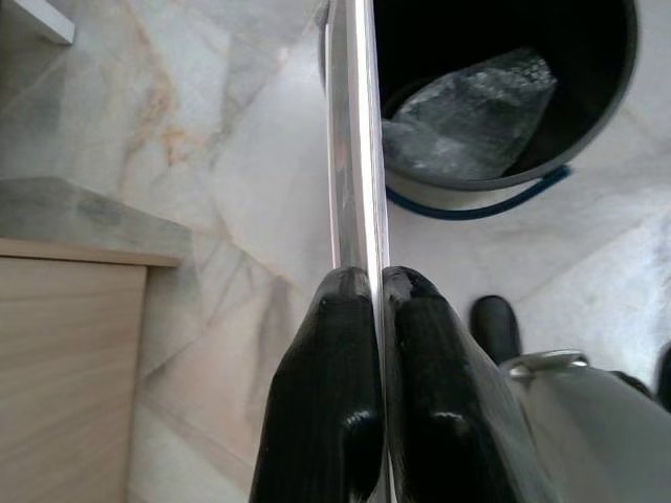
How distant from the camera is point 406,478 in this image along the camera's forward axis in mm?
63

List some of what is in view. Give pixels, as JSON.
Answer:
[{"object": "blue handle", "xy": [470, 214]}]

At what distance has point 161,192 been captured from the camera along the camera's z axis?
767 millimetres

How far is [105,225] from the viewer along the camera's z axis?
78.6 cm

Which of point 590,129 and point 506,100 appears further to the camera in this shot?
point 506,100

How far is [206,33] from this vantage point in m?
0.78

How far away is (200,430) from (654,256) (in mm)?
772

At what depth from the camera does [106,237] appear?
78.2 cm

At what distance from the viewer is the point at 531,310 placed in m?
0.65

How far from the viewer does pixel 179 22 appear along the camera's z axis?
2.574 feet

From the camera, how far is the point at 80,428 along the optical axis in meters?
0.55

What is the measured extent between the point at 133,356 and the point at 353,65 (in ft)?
2.18

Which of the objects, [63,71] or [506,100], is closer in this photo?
[506,100]

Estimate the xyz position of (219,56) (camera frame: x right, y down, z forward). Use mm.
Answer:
(-218, -355, 767)

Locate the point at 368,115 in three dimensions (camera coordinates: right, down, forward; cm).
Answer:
(0.7, -3.5, 10.9)

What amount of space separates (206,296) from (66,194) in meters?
0.36

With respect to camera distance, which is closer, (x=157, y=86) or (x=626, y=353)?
(x=626, y=353)

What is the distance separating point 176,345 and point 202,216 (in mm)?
229
